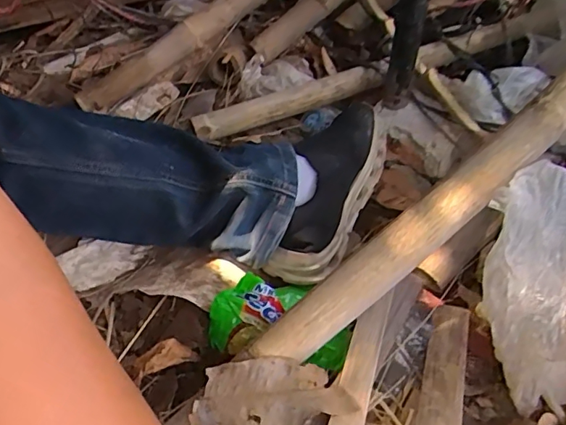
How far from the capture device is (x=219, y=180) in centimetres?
53.9

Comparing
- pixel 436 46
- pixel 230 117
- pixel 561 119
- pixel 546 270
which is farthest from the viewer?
pixel 436 46

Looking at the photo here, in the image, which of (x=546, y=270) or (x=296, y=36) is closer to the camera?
(x=546, y=270)

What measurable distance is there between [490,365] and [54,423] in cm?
47.2

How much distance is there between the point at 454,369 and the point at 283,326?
0.541 feet

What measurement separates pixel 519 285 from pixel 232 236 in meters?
0.268

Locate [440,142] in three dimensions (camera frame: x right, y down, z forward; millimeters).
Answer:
(204, -92, 700)

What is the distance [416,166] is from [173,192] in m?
0.346

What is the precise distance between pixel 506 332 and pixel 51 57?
81.5 cm

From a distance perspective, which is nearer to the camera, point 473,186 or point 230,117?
point 473,186

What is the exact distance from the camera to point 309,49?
945 mm

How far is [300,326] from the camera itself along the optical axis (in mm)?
422

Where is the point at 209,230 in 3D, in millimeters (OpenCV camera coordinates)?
(-81, 19, 559)

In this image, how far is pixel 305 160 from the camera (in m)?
0.598

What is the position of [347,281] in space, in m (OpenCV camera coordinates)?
(0.053, 0.057, 0.434)

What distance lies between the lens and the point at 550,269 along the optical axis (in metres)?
0.451

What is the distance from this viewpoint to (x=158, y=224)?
1.788ft

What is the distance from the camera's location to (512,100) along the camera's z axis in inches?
28.83

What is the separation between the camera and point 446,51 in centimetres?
89.1

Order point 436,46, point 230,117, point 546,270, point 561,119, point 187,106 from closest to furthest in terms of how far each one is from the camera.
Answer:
point 546,270, point 561,119, point 230,117, point 187,106, point 436,46

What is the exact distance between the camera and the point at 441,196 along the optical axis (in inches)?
18.25

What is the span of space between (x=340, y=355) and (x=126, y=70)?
51.4 centimetres
